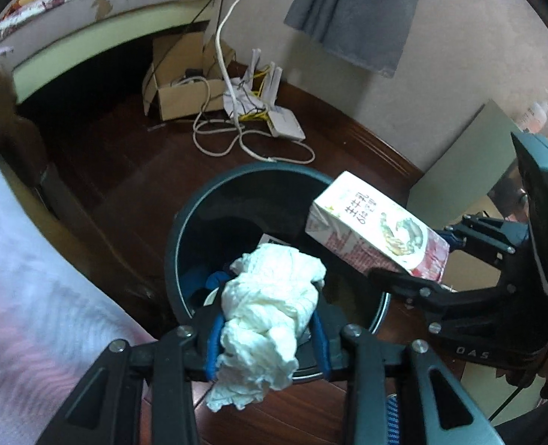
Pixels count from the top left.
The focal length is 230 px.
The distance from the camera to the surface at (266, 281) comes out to 10.2 centimeters.
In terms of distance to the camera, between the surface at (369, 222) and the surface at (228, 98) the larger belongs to the surface at (228, 98).
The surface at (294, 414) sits 33.4 centimeters from the camera.
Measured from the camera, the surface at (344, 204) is 16.1 centimeters away.
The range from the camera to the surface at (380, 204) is 16.3 centimeters.
